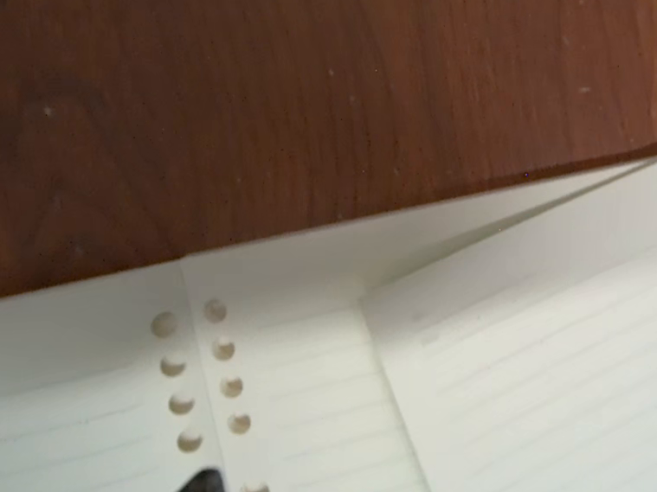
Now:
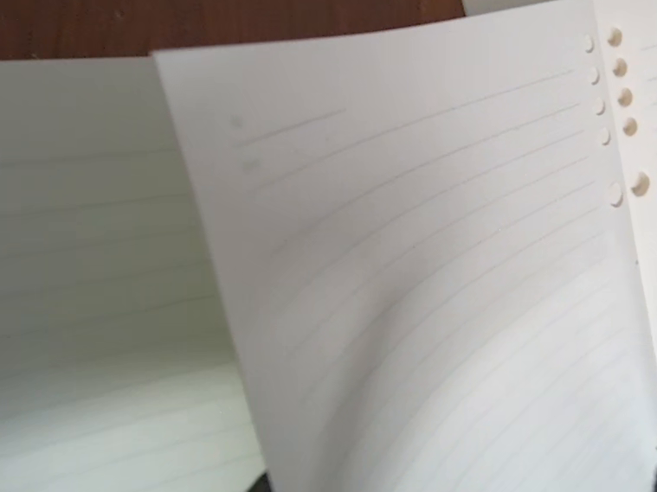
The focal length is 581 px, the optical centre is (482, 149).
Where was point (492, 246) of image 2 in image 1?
out of view
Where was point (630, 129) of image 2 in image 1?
out of view
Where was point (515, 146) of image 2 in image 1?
out of view
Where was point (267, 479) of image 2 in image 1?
on the gripper
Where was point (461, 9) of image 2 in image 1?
out of view
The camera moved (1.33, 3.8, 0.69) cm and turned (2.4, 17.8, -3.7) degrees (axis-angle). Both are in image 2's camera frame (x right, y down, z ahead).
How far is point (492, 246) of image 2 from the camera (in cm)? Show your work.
Same point in image 1: out of view, so can't triangulate
Depth by eye ≈ 17.6 cm
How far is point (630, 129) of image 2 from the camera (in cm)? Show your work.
Same point in image 1: out of view, so can't triangulate
Depth by eye ≈ 19.8 cm
